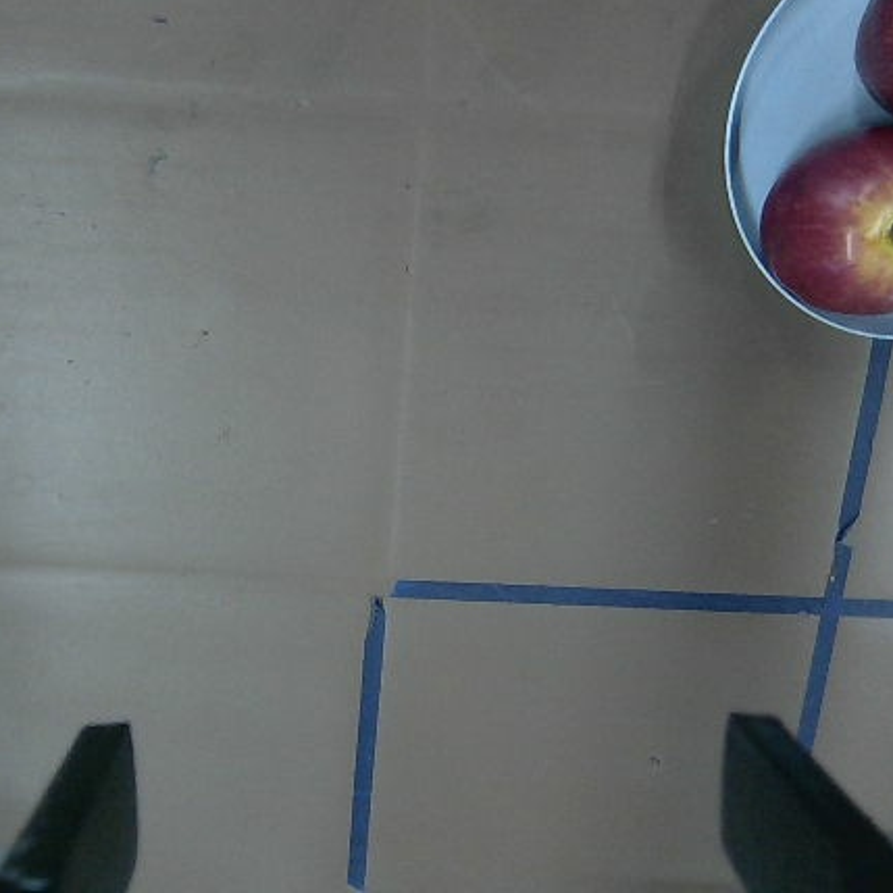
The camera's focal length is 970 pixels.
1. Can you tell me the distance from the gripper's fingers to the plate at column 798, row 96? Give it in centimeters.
38.2 centimeters
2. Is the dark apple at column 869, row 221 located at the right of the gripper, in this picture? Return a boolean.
True
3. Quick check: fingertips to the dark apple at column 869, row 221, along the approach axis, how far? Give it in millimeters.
238 millimeters
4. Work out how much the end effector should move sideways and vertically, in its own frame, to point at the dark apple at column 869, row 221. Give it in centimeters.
Right: 19.2 centimeters, up: 10.4 centimeters
